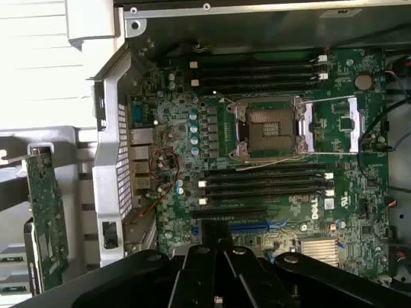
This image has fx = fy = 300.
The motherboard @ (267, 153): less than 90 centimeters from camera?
yep
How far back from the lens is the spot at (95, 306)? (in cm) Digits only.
8.5
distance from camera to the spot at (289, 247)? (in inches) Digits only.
14.5
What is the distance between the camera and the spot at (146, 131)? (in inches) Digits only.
12.7
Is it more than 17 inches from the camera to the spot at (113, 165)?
nope
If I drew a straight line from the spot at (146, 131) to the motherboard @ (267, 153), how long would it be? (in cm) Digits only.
14.4
